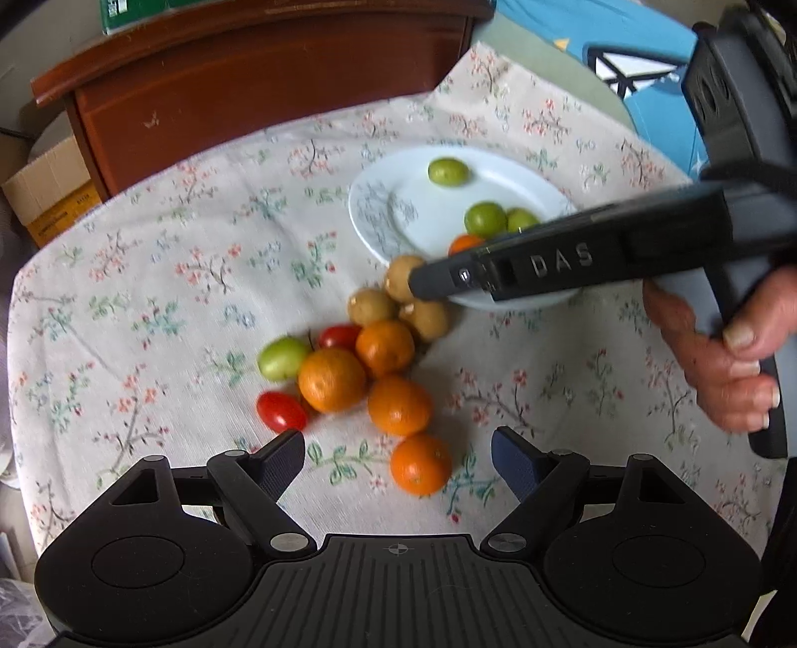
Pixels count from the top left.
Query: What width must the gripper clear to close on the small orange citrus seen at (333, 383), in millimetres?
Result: 34 mm
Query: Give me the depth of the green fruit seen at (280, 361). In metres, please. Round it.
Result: 0.19 m
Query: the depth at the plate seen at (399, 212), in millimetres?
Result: 284 mm
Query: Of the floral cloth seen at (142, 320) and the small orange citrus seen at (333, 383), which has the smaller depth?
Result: The small orange citrus
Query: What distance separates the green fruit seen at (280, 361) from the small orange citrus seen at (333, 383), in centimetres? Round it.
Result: 3 cm
